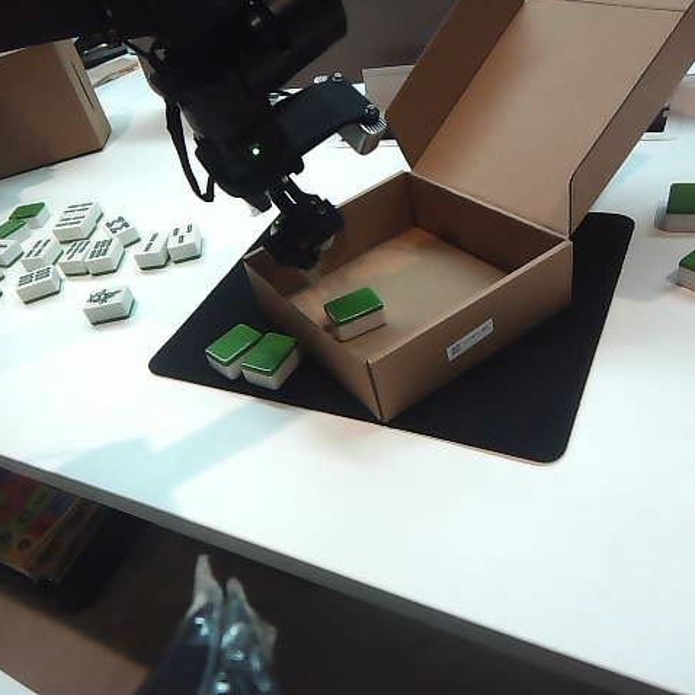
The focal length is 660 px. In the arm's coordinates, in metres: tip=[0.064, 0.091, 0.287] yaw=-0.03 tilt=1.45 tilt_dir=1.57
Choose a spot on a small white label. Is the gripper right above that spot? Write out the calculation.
Small white label: pixel (486, 327)
Spot straight below the gripper: below the image
Error right in the image ~ 0.095 m
Error up in the image ~ 0.339 m
Image right, in the arm's axes = (cos(yaw), sin(yaw)) = (cos(-0.03), sin(-0.03)) = (1.000, -0.030)
Image up, in the arm's axes = (-sin(yaw), cos(yaw)) = (0.030, 1.000)
Move = error right * image right + error up * image up = 0.095 * (1.000, -0.030) + 0.339 * (0.030, 1.000) = (0.105, 0.336) m
Target = tip + move = (0.064, 0.091) + (0.105, 0.336) = (0.169, 0.427) m
Distance to move = sqrt(0.105**2 + 0.336**2) = 0.352 m
Lined up (within 0.02 m)? 0.352 >= 0.02, so no
